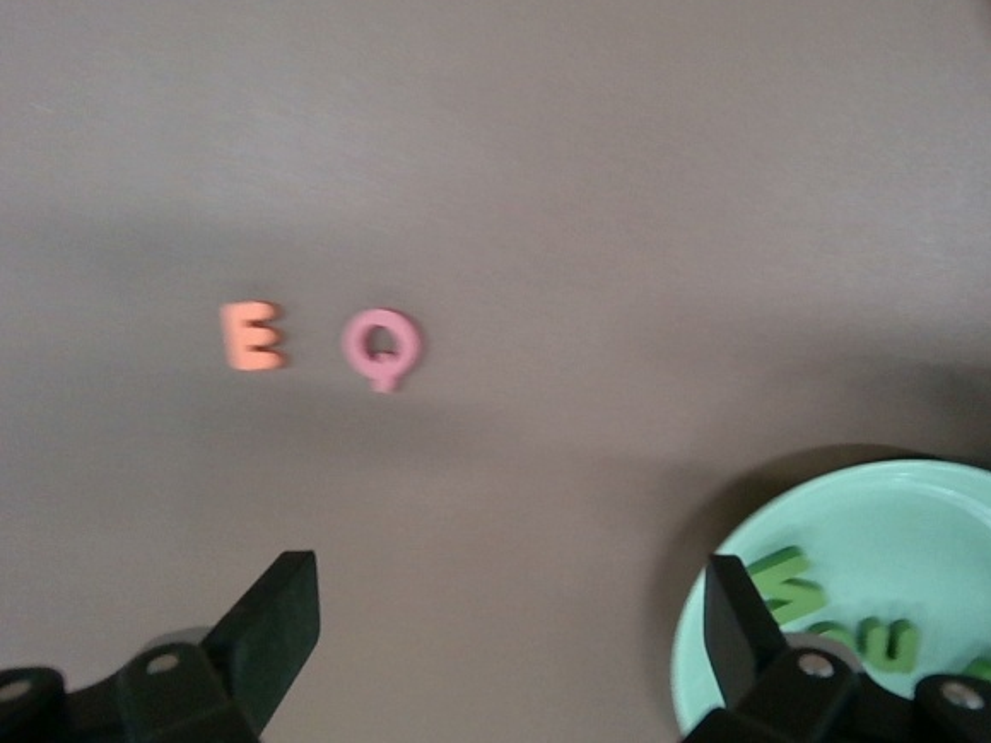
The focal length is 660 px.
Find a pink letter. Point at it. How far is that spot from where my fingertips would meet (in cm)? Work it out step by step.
Where the fingertips would meet: at (510, 590), depth ≈ 16.4 cm
Pink letter: at (385, 368), depth ≈ 30.7 cm
Ahead = object depth - fingertip depth = 30.7 - 16.4 = 14.3 cm
Right of the fingertips ≈ -6.7 cm
Down from the fingertips ≈ -4.9 cm
Total distance = sqrt(ahead^2 + right^2 + down^2) = sqrt(14.3^2 + (-6.7)^2 + (-4.9)^2) = 16.5 cm
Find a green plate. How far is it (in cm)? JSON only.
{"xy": [947, 547], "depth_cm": 30.8}
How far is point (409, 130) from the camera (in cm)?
29.8
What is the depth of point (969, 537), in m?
0.307
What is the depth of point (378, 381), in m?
0.309
